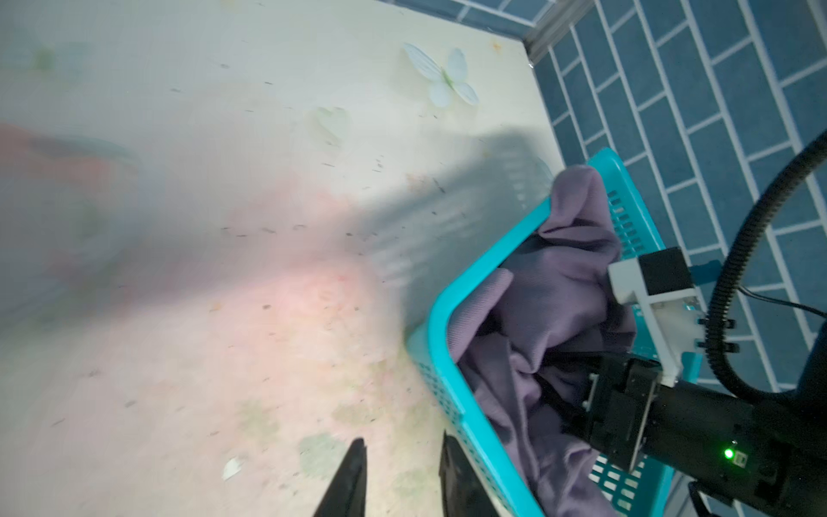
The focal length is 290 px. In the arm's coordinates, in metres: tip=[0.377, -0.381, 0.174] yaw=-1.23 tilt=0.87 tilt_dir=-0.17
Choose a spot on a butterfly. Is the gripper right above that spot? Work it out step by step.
Butterfly: at (446, 78)
Where the gripper would land: (307, 385)
Error right in the image ~ 0.141 m
Error up in the image ~ 0.336 m
Image right, in the arm's axes = (cos(yaw), sin(yaw)) = (cos(-1.23), sin(-1.23)) = (0.334, -0.942)
Image up, in the arm's axes = (-sin(yaw), cos(yaw)) = (0.942, 0.334)
Move = error right * image right + error up * image up = 0.141 * (0.334, -0.942) + 0.336 * (0.942, 0.334) = (0.364, -0.021) m
New position = tip + move = (0.377, -0.381) + (0.364, -0.021) = (0.741, -0.402) m
Length of the move = sqrt(0.364**2 + (-0.021)**2) = 0.365 m
Lined up (within 0.02 m)? 0.365 >= 0.02, so no
